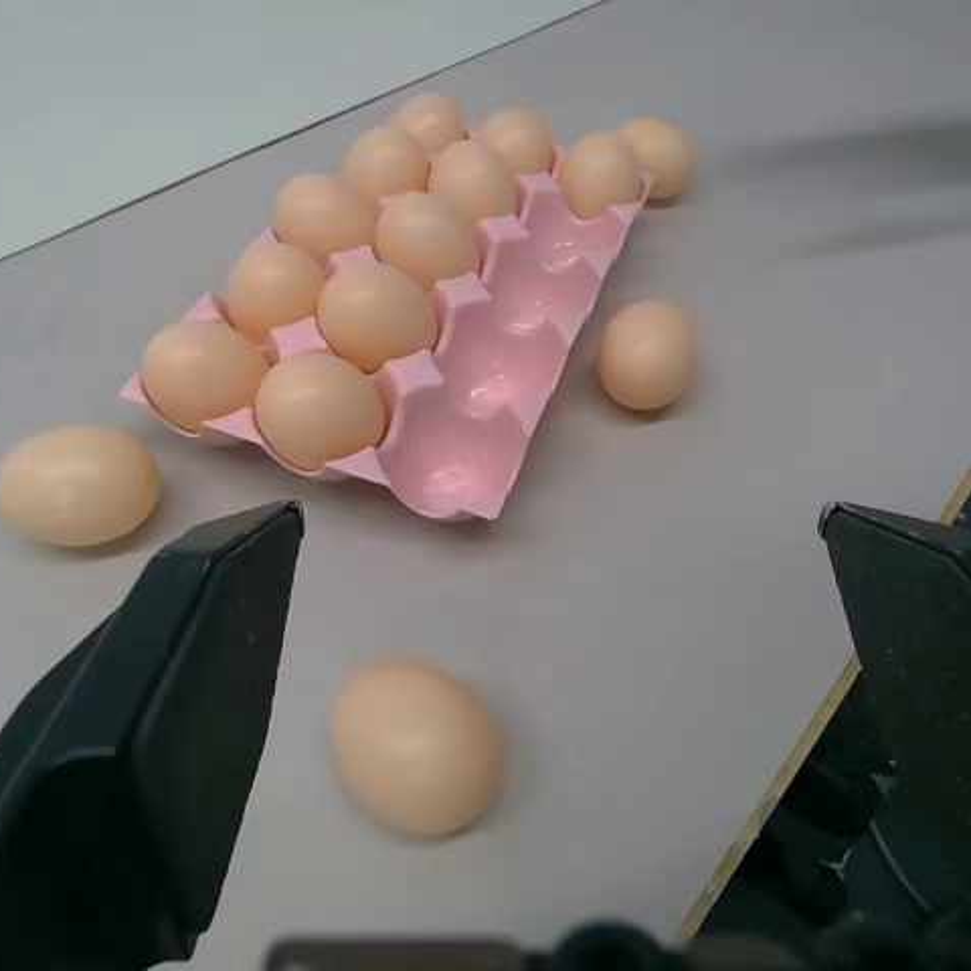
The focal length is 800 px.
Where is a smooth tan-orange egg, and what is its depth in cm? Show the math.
Position in the image: (322, 213)
Opposite edges: (280, 191), (369, 242)
Span in the image = sqrt((369 - 280)**2 + (242 - 191)**2) = 103 px
Actual span ~ 4.0 cm
Distance = focal length * actual span / span in the image = 800 * 4.0 / 103 = 31.1 cm
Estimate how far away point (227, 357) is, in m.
0.255
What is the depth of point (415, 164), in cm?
33.6
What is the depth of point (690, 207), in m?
0.400
